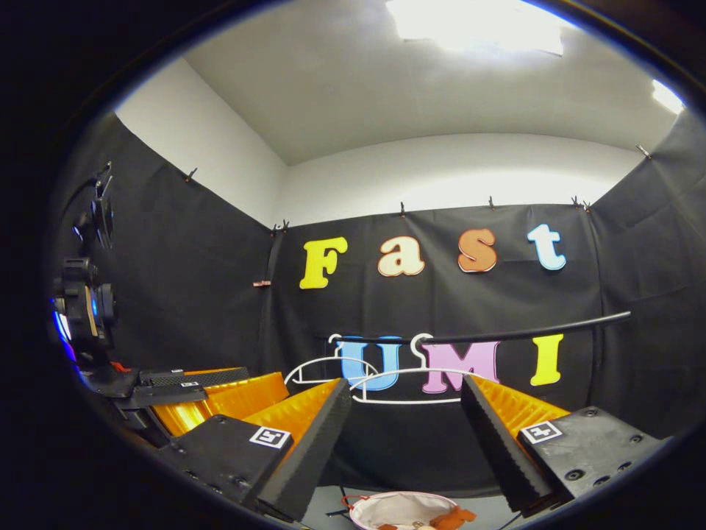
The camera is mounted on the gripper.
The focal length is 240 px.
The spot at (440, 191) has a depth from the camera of 1.54 m.
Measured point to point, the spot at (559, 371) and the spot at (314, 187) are 2.27 m apart.
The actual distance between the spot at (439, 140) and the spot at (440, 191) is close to 0.77 m.
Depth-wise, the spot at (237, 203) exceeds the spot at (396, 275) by 0.57 m.
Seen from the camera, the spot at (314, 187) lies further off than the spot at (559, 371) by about 1.39 m.
